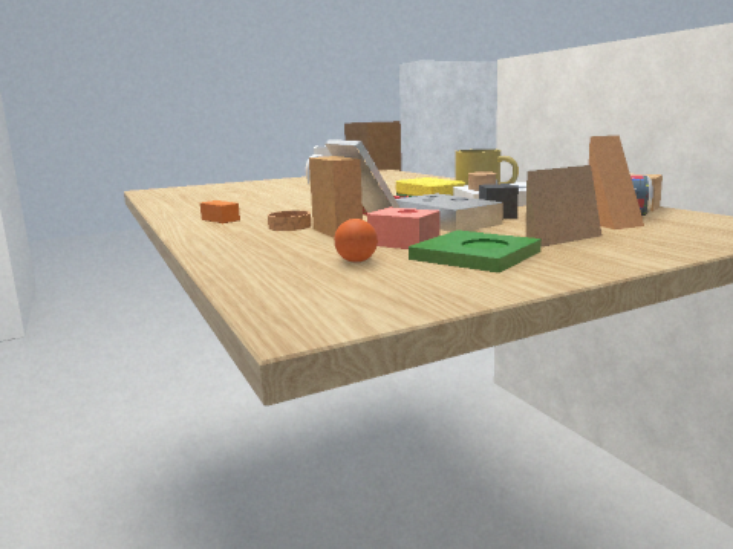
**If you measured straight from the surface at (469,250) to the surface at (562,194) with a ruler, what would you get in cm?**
15.2 cm

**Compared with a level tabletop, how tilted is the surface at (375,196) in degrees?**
59°

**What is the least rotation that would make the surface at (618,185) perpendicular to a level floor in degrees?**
27°

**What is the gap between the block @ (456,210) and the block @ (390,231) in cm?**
5.1 cm

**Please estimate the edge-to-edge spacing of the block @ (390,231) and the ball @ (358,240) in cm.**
4.6 cm

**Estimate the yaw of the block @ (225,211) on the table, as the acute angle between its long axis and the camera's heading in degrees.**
45°

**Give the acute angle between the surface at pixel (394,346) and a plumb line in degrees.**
0°

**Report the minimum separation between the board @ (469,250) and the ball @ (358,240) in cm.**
3.1 cm

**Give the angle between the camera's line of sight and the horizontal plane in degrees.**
15°

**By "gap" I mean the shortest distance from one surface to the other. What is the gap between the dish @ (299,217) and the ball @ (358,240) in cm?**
17.4 cm

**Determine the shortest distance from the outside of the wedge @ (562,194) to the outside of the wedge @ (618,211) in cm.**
3.9 cm

